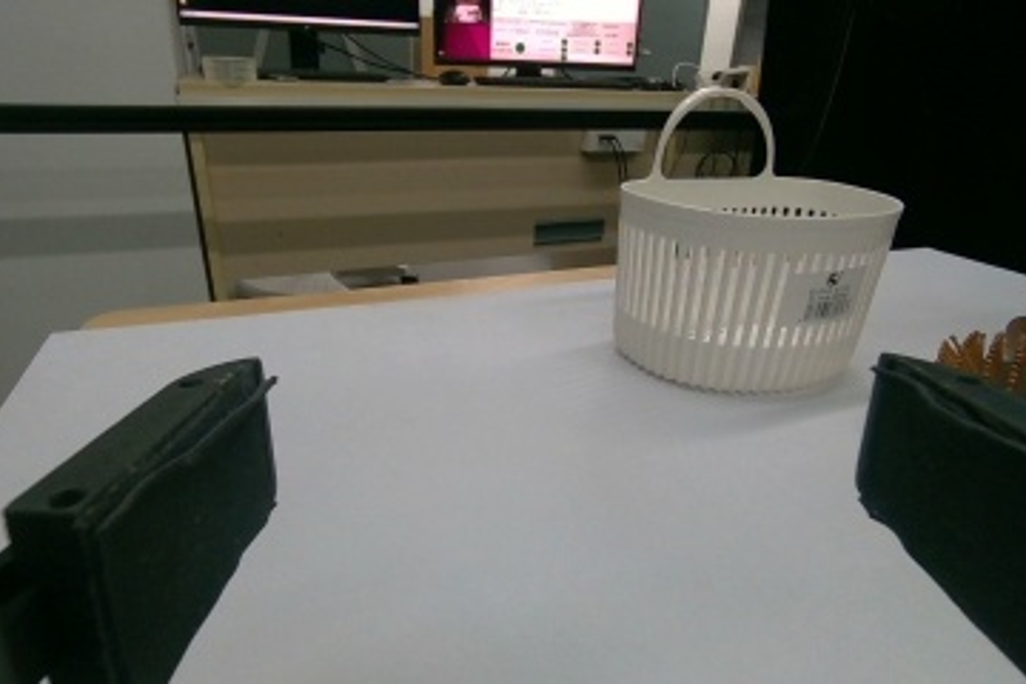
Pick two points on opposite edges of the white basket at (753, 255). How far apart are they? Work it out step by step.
Actual size ≈ 14.4 cm
Opposite edges: (621, 207), (873, 291)
Apparent size = √((873 - 621)² + (291 - 207)²) = 266 px
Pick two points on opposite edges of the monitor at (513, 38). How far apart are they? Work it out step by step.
Actual size ≈ 60.3 cm
Opposite edges: (434, 38), (636, 38)
Apparent size = 636 - 434 = 202 px
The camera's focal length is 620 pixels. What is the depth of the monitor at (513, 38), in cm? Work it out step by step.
Depth = focal length · actual size / apparent size = 620 · 60.3 / 202 = 185.1 cm
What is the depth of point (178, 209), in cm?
128.9
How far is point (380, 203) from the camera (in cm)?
147.1
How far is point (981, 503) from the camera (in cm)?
7.0
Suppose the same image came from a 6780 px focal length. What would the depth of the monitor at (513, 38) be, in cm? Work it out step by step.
Depth = focal length · actual size / apparent size = 6780 · 60.3 / 202 = 2023.9 cm
